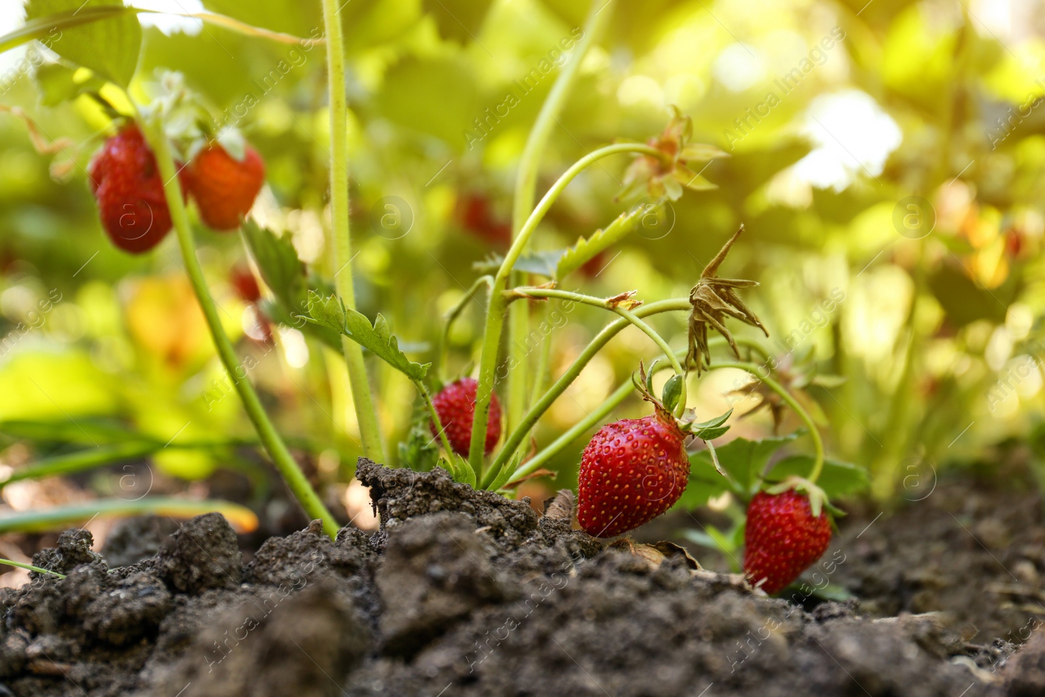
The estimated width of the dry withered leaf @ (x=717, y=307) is 0.018 m.
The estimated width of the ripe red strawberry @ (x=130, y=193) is 0.018 m.
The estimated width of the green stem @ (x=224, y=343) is 0.004 m.
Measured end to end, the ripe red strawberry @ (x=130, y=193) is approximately 0.032 m.
